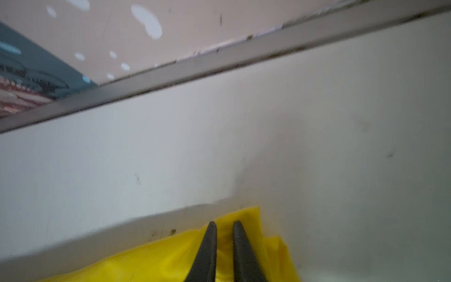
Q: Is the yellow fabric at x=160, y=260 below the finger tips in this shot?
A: Yes.
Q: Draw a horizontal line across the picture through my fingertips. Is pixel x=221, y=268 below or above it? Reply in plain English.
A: Pixel x=221, y=268 appears below the fingertips in the picture.
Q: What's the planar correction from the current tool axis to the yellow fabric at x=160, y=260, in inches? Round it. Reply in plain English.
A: Adjust 2 inches to the left and 1 inch down.
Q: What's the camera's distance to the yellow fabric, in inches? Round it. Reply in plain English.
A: It's about 4 inches away.
